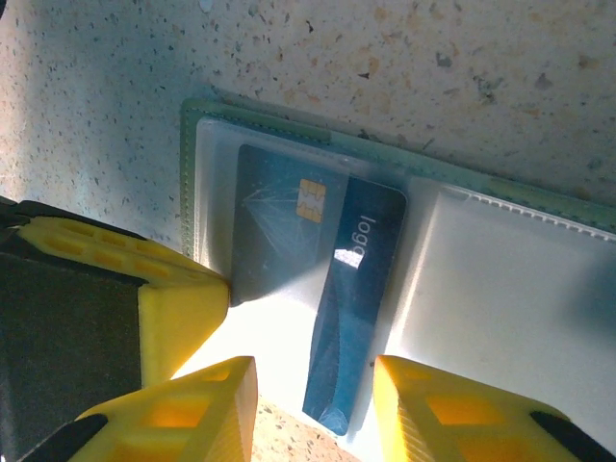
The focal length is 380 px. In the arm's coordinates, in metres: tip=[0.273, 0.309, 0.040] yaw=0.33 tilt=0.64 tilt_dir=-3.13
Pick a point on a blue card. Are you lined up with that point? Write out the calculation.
Blue card: at (351, 290)
Spot straight below the gripper: (355, 338)
Offset right in the image ≈ -0.002 m
Offset up in the image ≈ 0.016 m
Image right, in the arm's axes = (cos(yaw), sin(yaw)) = (cos(0.33), sin(0.33)) = (0.946, 0.324)
Image up, in the arm's axes = (-sin(yaw), cos(yaw)) = (-0.324, 0.946)
Move = offset right × image right + offset up × image up = -0.002 × (0.946, 0.324) + 0.016 × (-0.324, 0.946) = (-0.007, 0.014) m
New position = tip + move = (0.273, 0.309) + (-0.007, 0.014) = (0.266, 0.323) m
Length of the move = √((-0.007)² + 0.014²) = 0.016 m
Lined up (within 0.02 m)? 0.016 < 0.02, so yes
